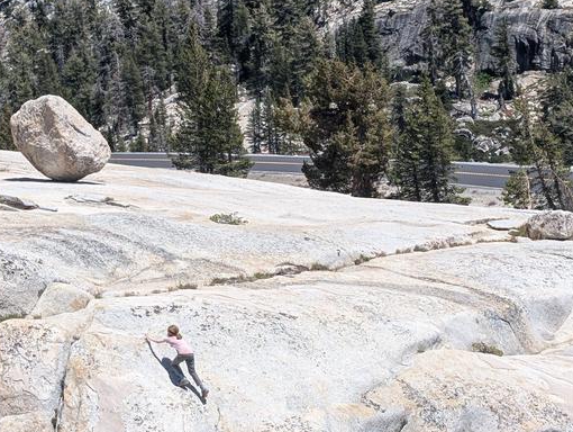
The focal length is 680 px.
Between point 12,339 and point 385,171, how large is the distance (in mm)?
41510

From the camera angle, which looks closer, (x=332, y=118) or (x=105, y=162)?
(x=105, y=162)

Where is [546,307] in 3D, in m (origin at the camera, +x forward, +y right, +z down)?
(18.69, 7.16, 2.52)

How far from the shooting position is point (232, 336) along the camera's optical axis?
549 inches

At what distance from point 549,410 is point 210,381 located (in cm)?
718

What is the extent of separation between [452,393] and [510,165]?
6055 centimetres

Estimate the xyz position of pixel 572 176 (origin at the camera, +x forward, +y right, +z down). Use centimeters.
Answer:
(6334, 2660, -371)

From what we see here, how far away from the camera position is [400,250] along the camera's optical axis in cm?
2188

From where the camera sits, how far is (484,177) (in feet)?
219

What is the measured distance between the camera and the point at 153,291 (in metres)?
16.3

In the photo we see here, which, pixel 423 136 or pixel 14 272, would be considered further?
pixel 423 136

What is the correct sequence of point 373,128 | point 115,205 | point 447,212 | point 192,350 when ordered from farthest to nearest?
point 373,128, point 447,212, point 115,205, point 192,350

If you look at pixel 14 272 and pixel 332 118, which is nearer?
pixel 14 272

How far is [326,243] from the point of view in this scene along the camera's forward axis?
69.5ft

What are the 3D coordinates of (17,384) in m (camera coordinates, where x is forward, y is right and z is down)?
(12.97, -5.11, 3.19)

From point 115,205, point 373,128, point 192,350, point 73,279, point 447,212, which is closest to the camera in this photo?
point 192,350

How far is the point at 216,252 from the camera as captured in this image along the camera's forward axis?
19349mm

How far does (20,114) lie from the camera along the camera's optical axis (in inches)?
1072

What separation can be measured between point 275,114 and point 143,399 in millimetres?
41670

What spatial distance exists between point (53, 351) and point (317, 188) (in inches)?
1628

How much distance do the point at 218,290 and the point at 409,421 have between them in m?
5.51

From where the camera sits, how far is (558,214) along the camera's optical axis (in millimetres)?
24096

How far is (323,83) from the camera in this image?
50.5 metres
